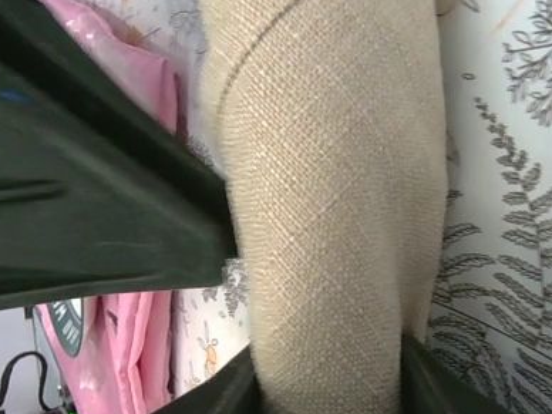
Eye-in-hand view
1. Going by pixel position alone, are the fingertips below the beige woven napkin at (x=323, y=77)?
Yes.
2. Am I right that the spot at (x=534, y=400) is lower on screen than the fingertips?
Yes.
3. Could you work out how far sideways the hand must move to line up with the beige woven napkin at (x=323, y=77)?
0.2 centimetres to the left.
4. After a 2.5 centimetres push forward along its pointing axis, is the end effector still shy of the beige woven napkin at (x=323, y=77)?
No.
